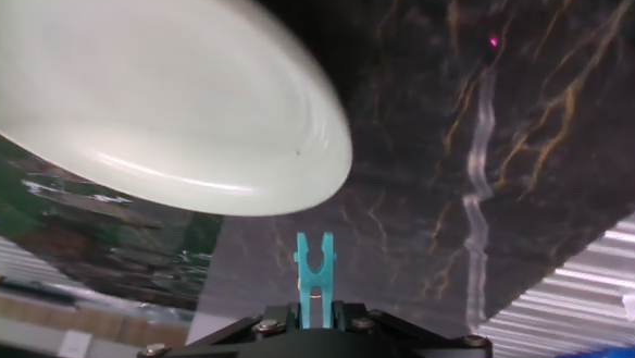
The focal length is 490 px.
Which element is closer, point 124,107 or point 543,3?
point 543,3

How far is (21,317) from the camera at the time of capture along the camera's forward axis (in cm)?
207.9

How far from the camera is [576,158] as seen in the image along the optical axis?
24.1 centimetres

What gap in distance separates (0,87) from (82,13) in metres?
0.081

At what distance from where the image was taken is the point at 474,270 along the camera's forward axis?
412 millimetres

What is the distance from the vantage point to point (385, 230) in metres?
0.372

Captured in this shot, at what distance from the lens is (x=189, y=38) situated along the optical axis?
0.212 metres

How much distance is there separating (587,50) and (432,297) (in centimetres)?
37.3

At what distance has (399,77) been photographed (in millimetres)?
214

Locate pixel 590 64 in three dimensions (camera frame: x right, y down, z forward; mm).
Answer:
(104, -43, 186)

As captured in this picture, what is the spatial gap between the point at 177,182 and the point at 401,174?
0.142 m

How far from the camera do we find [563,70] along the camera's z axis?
0.191m

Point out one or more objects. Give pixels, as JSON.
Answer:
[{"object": "small plastic clamp", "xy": [313, 275]}]

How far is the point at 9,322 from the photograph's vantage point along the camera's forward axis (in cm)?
196.4

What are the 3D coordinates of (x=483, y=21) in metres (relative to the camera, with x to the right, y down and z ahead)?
(0.060, -0.057, 0.178)

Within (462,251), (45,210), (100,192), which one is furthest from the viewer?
(45,210)

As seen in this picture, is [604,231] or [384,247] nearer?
[604,231]

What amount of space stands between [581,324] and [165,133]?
0.445 m
